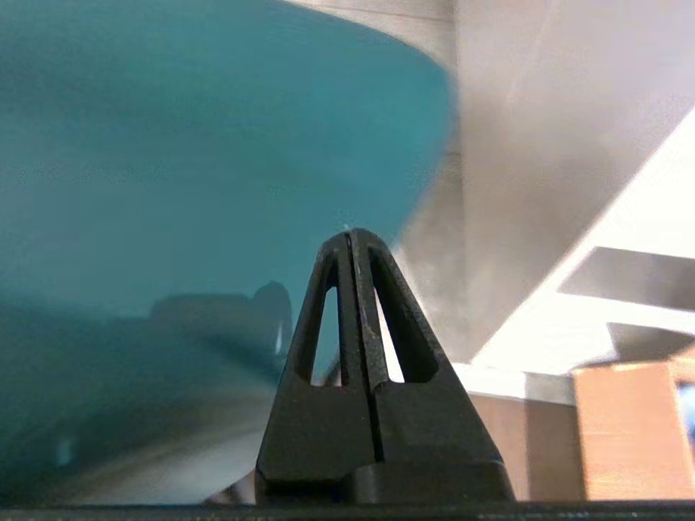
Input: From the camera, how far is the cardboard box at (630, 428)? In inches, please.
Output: Approximately 26.4 inches
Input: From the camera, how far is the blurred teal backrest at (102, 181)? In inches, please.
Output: Approximately 9.4 inches
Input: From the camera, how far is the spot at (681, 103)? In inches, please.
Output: Approximately 14.8 inches
